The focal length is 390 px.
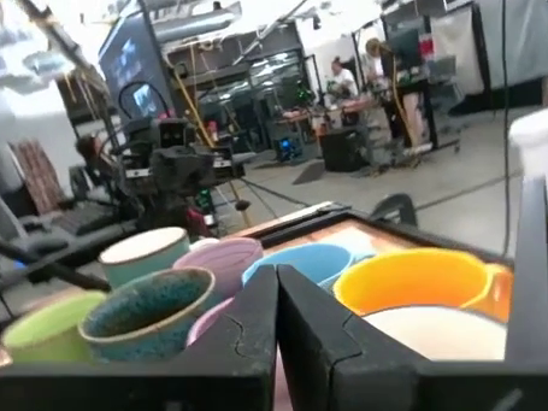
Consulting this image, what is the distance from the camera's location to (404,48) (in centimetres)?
452.1

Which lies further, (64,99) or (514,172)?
(64,99)

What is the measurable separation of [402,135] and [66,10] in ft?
12.52

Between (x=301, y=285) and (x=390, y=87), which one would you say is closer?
(x=301, y=285)

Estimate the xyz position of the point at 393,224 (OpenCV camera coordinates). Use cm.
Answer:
(20.6, 3.4, 70.0)

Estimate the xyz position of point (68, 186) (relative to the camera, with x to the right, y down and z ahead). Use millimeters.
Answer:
(-2363, -221, 4270)

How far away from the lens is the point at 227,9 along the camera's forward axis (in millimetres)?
5031

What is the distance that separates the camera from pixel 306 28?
5.13m

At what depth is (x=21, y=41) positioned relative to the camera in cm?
391.1

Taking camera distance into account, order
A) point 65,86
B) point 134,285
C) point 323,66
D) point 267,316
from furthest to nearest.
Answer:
point 323,66
point 65,86
point 134,285
point 267,316

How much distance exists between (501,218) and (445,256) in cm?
272.5

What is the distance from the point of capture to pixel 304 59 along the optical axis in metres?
5.18

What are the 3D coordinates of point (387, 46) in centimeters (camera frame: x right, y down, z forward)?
(126.9, -180.0, 454.4)

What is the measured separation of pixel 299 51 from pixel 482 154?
8.387 ft

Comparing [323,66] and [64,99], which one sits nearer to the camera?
[64,99]

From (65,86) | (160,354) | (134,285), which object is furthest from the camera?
(65,86)

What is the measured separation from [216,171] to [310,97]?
15.819 ft

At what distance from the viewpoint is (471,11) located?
4.67 meters

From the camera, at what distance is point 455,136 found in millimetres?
5051

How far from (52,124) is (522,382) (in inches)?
192.52

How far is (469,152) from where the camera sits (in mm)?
4361

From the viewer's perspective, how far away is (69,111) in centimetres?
419.2

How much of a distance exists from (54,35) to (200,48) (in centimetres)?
197.3
